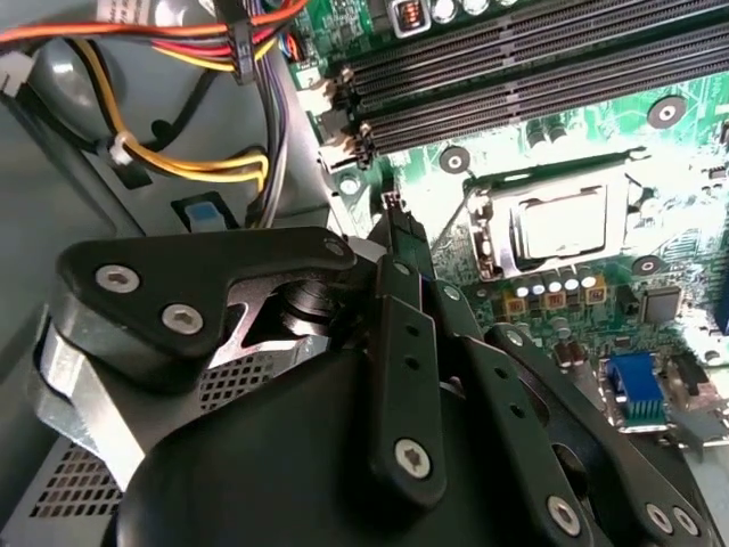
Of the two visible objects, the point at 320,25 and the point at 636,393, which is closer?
the point at 320,25

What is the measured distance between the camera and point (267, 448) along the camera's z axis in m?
0.063

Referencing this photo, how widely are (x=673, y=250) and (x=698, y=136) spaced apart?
56 mm

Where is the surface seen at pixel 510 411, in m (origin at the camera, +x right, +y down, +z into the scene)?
(0.027, 0.026, 0.083)

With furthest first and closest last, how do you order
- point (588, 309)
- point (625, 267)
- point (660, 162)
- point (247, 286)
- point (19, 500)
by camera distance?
point (588, 309), point (625, 267), point (660, 162), point (19, 500), point (247, 286)

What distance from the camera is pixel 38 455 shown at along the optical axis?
0.512 feet

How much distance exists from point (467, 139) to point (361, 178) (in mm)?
44

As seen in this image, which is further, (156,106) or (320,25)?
(156,106)

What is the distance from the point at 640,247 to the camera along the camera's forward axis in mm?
199

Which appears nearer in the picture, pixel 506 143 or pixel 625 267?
pixel 506 143

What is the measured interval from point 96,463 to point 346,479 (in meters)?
0.115

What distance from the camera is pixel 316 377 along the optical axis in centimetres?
7.9

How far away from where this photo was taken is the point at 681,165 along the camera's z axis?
0.170m

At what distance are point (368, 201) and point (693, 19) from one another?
12.2 centimetres

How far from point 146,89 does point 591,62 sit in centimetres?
16.3

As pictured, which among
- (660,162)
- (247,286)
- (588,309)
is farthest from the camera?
(588,309)

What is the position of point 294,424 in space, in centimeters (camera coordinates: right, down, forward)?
(-1.0, 2.3, 6.9)

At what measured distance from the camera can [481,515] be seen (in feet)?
0.226

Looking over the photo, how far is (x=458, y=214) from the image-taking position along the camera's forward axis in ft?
0.639

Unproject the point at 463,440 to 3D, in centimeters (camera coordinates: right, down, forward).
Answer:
(1.8, 3.1, 8.2)

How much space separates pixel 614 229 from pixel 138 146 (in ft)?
0.597

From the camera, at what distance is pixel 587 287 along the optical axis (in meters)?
0.208

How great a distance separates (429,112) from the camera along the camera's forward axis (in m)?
0.158
